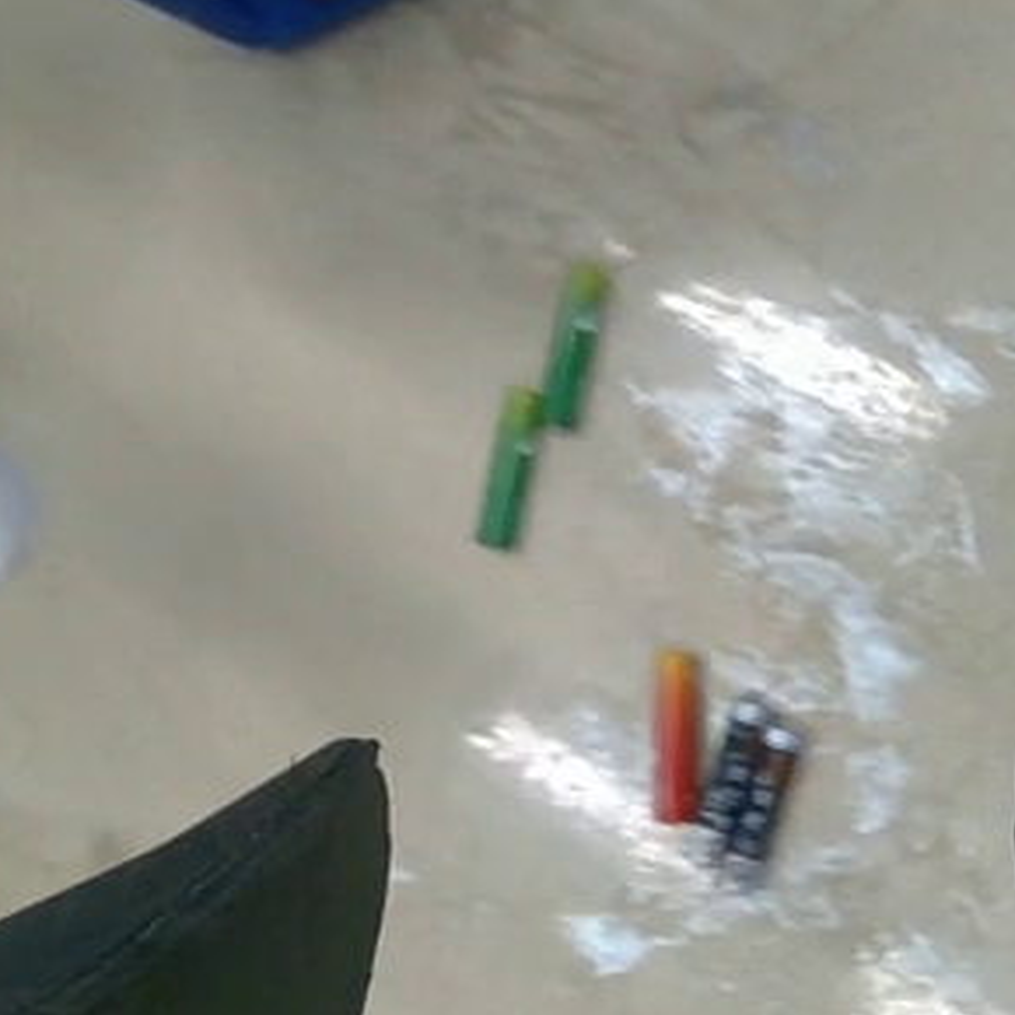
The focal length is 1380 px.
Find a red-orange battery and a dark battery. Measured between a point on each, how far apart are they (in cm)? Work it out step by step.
Red-orange battery: at (677, 694), depth ≈ 34.9 cm
Dark battery: at (757, 824), depth ≈ 33.5 cm
Gap across the image ≈ 3.6 cm
Depth gap = 34.9 − 33.5 = 1.4 cm
Total distance = √(gap across the image² + depth gap²) = √(3.6² + 1.4²) = 3.9 cm
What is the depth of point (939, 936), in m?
0.329
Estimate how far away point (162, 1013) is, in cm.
9.0
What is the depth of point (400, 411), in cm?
38.8
